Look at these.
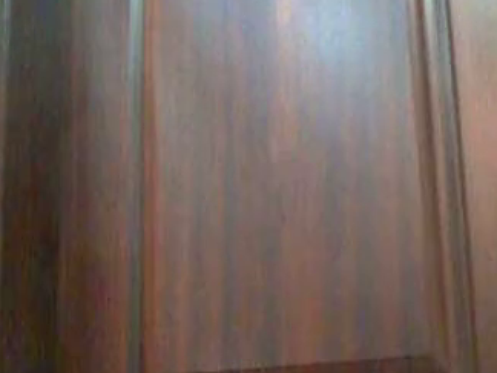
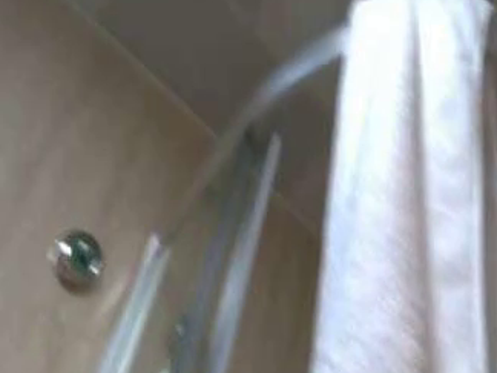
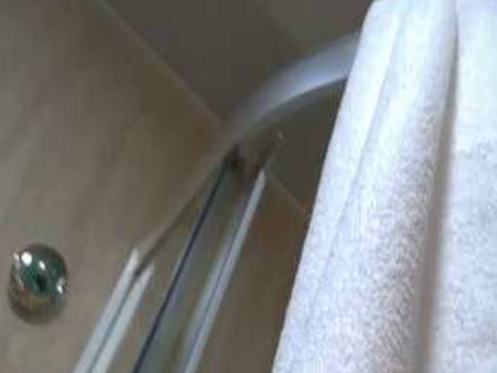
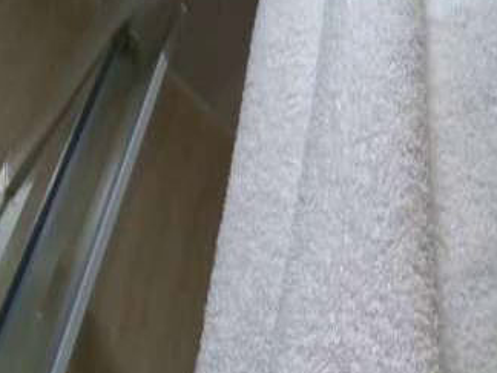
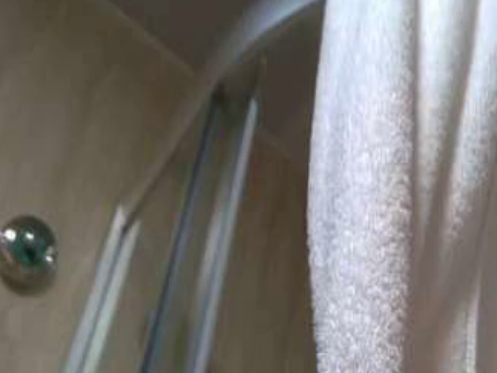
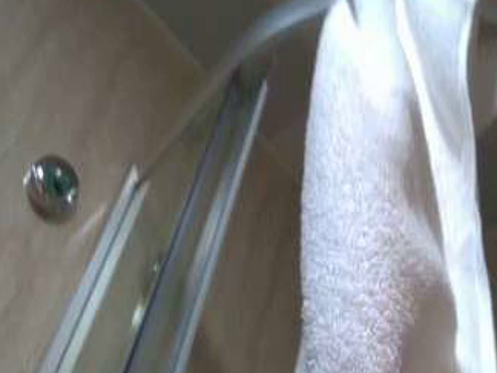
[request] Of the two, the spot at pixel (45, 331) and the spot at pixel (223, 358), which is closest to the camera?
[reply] spot at pixel (45, 331)
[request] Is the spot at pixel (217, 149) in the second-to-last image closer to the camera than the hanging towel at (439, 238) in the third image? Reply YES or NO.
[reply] NO.
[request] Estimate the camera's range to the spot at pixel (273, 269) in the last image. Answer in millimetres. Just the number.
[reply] 1323
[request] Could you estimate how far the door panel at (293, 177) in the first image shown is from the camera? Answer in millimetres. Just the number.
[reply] 604
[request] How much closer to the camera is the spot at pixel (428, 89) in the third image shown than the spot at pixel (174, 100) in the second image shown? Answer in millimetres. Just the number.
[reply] 1011
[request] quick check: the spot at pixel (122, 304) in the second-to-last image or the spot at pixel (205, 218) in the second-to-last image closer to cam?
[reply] spot at pixel (205, 218) in the second-to-last image
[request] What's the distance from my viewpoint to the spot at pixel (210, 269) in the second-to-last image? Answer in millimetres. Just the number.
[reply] 553
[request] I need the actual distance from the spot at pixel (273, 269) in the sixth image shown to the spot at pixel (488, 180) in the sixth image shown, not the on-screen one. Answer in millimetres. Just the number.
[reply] 597
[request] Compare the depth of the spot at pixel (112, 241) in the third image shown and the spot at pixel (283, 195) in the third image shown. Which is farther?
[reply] spot at pixel (283, 195) in the third image shown
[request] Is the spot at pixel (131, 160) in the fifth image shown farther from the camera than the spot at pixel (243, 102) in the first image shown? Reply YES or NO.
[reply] YES.
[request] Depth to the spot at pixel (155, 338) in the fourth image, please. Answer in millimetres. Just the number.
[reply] 923
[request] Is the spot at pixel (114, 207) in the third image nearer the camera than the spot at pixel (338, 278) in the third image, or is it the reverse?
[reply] spot at pixel (338, 278) in the third image
